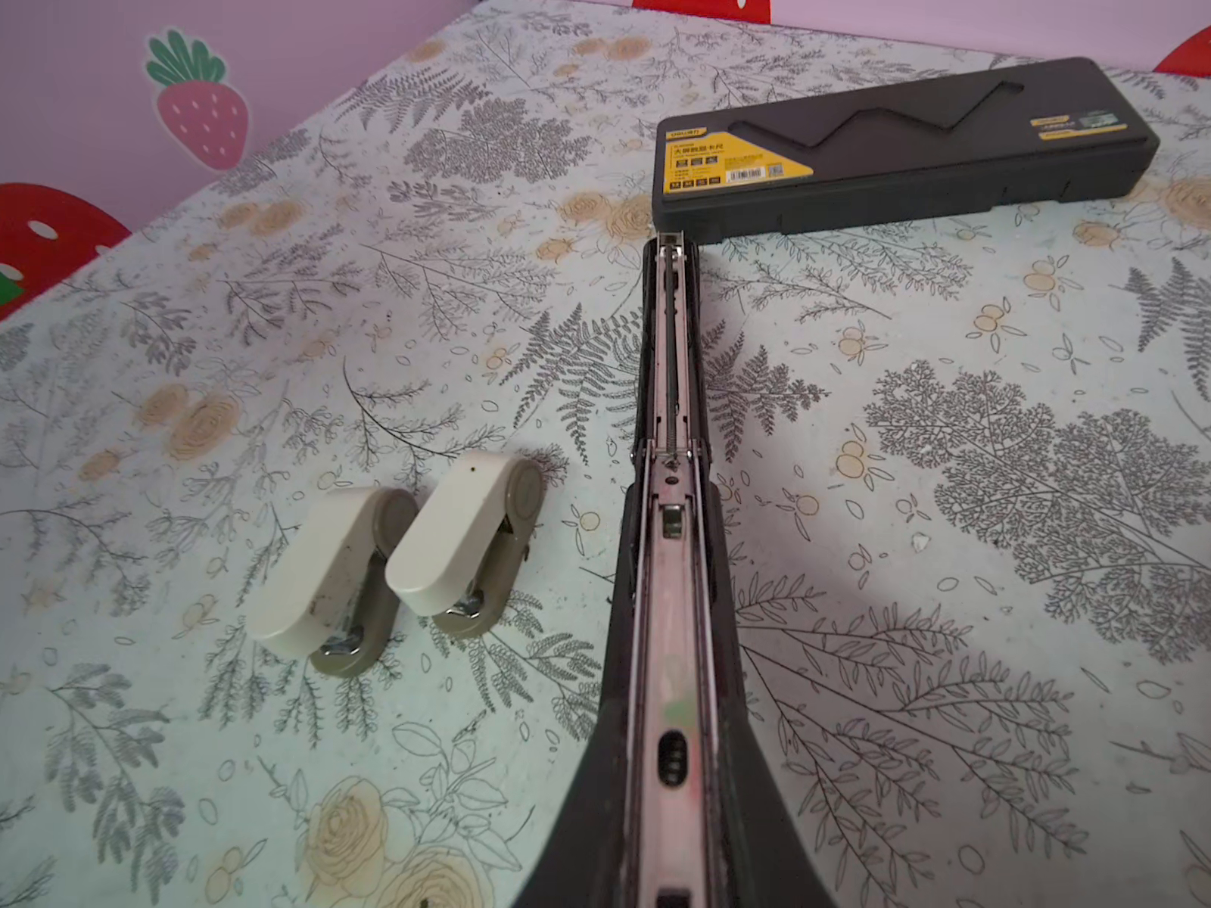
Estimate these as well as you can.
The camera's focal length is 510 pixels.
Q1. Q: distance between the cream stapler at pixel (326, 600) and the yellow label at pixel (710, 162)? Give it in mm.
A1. about 265 mm

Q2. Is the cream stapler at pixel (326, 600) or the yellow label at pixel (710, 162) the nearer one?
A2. the cream stapler

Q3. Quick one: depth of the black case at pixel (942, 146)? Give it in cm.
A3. about 26.2 cm

